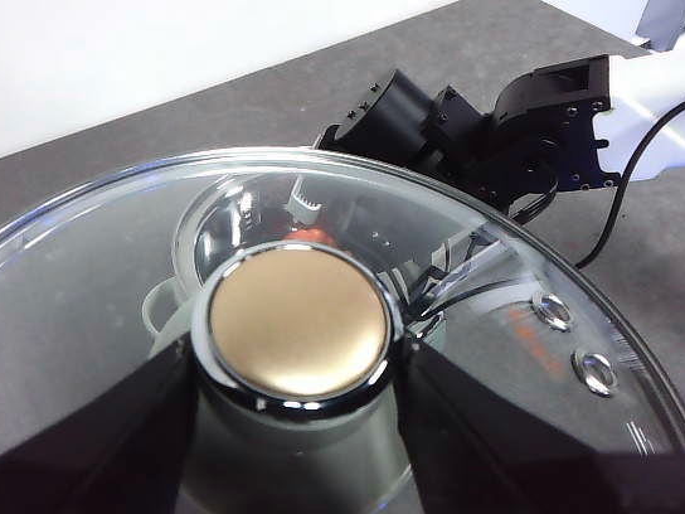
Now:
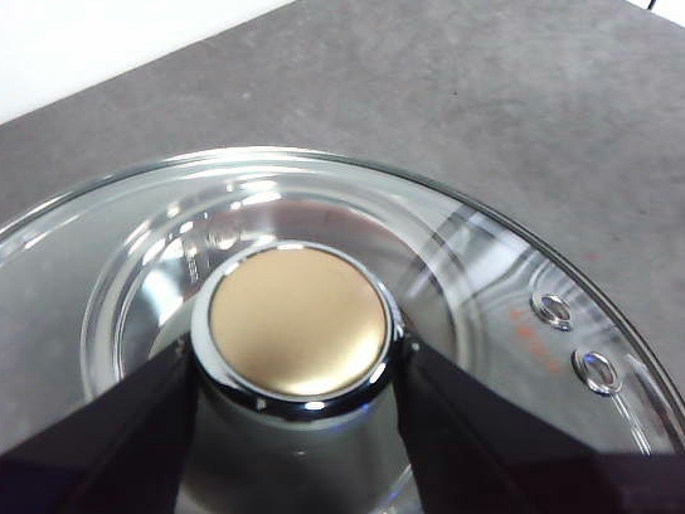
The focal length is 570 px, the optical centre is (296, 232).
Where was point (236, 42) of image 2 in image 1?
[298, 68]
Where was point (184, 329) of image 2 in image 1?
moved
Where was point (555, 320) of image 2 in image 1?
moved
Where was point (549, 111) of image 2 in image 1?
hidden
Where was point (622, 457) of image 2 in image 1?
on the gripper
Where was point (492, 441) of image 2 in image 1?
on the gripper
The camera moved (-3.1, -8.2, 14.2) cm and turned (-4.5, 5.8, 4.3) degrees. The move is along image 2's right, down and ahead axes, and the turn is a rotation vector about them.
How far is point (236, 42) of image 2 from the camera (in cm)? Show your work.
Same point in image 1: (298, 68)
Lens distortion: small
Corrected for the turn = (298, 68) rotated by (4.5, -5.8, -4.3) degrees = (225, 20)
Disparity in y = 20 - 42 = -22 px
Pixels from centre = 20 - 232 = -212 px
Depth = (focal length * move down - pixels from centre * move ahead) / disparity = (570 * (-8.2) - (-212) * 14.2) / (-22) = (-4674 - (-3010.4)) / (-22) = -1663.6 / (-22) = 75.6 cm
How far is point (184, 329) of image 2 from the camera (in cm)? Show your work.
Same point in image 1: it moved, so can't triangulate
Estimated depth ~ 15.4 cm
